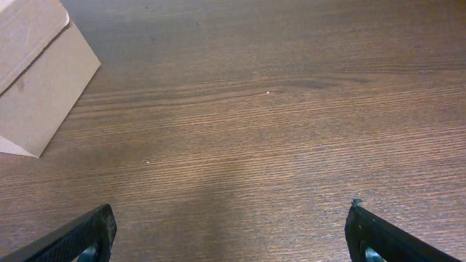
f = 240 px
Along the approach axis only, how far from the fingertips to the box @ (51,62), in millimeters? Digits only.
162
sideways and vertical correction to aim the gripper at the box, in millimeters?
left by 176, up by 36
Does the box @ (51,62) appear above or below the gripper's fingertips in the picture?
above
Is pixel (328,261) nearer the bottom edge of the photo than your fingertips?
yes
